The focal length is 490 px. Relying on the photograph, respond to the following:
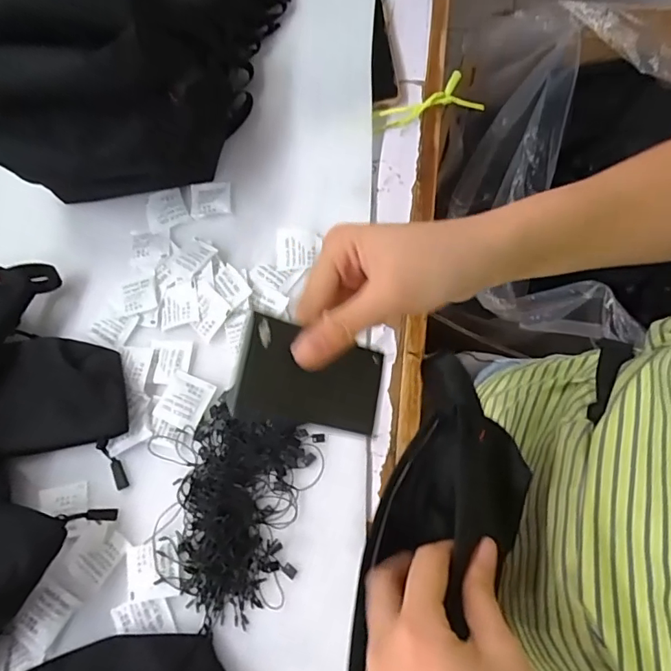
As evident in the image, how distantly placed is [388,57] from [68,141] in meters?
0.33

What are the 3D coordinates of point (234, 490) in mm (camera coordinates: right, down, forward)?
(-78, 120, 381)

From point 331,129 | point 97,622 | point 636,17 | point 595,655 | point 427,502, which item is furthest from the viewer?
point 636,17

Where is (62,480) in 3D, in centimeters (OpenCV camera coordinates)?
(-22.6, 12.1, 40.9)

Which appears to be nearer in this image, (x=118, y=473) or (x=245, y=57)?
(x=118, y=473)

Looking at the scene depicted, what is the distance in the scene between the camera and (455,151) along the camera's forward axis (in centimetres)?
71.6

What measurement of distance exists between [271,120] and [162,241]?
6.59 inches

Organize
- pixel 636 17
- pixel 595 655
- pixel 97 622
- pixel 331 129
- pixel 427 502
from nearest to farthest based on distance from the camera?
pixel 595 655 < pixel 427 502 < pixel 97 622 < pixel 331 129 < pixel 636 17

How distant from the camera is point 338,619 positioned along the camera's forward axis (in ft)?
1.14

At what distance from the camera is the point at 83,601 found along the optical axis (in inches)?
14.77

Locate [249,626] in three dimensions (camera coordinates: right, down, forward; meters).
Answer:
(-0.062, 0.209, 0.354)

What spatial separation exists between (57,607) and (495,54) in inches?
28.76

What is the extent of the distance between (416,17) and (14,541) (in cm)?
60.8

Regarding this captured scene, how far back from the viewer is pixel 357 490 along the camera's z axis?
0.39 metres

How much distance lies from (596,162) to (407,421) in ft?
2.17

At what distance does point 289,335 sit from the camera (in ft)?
0.80

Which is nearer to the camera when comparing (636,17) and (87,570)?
(87,570)

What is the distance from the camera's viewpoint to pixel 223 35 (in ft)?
1.57

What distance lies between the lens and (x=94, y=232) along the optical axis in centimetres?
49.0

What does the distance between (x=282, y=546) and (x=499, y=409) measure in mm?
211

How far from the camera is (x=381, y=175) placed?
0.48 meters

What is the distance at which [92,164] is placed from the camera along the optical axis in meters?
0.45

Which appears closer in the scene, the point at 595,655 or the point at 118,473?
the point at 595,655
